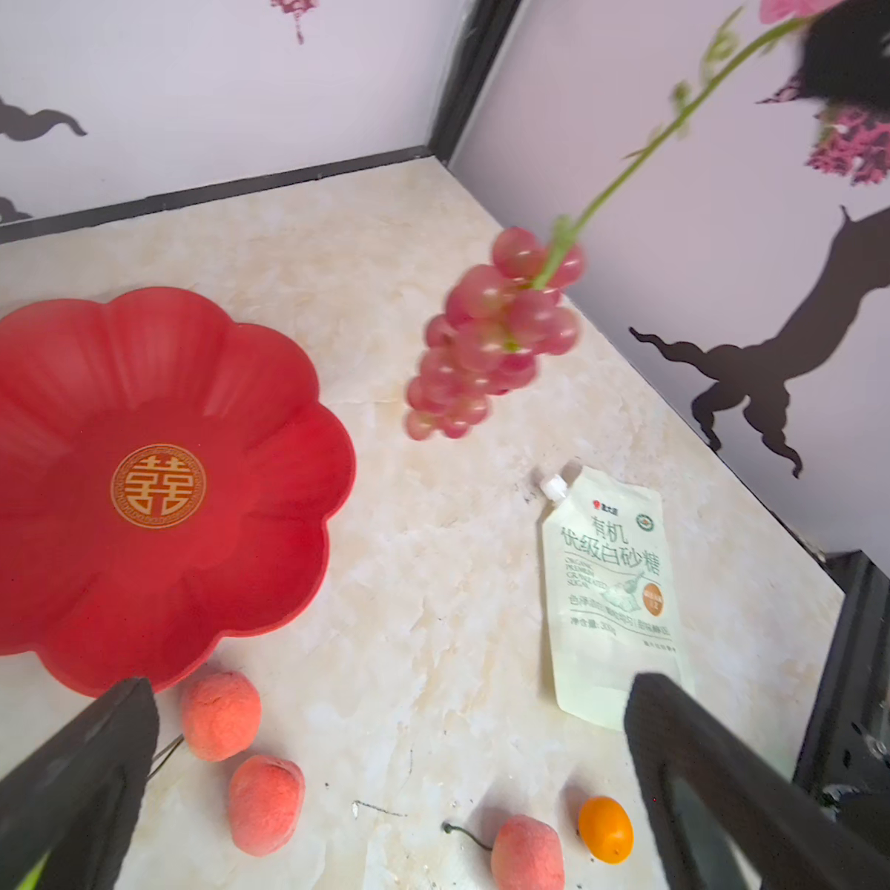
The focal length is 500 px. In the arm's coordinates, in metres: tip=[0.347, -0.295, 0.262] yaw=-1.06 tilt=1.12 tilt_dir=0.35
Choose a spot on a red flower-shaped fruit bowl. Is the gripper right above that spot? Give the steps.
Red flower-shaped fruit bowl: at (35, 432)
Where the gripper would land: (253, 775)
Error right in the image ~ -0.164 m
Error up in the image ~ 0.174 m
Image right, in the arm's axes = (cos(yaw), sin(yaw)) = (cos(-1.06), sin(-1.06)) = (0.489, -0.872)
Image up, in the arm's axes = (-sin(yaw), cos(yaw)) = (0.872, 0.489)
Move = error right * image right + error up * image up = -0.164 * (0.489, -0.872) + 0.174 * (0.872, 0.489) = (0.072, 0.228) m
Goal = tip + move = (0.347, -0.295) + (0.072, 0.228) = (0.419, -0.067) m
Distance to move = sqrt(0.072**2 + 0.228**2) = 0.239 m
Lined up (within 0.02 m)? 0.239 >= 0.02, so no
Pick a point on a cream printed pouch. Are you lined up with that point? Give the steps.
Cream printed pouch: at (610, 595)
Where the gripper would land: (253, 775)
Error right in the image ~ 0.280 m
Error up in the image ~ 0.122 m
Image right, in the arm's axes = (cos(yaw), sin(yaw)) = (cos(-1.06), sin(-1.06)) = (0.489, -0.872)
Image up, in the arm's axes = (-sin(yaw), cos(yaw)) = (0.872, 0.489)
Move = error right * image right + error up * image up = 0.280 * (0.489, -0.872) + 0.122 * (0.872, 0.489) = (0.243, -0.185) m
Goal = tip + move = (0.347, -0.295) + (0.243, -0.185) = (0.590, -0.480) m
Distance to move = sqrt(0.243**2 + (-0.185)**2) = 0.305 m
Lined up (within 0.02 m)? 0.305 >= 0.02, so no
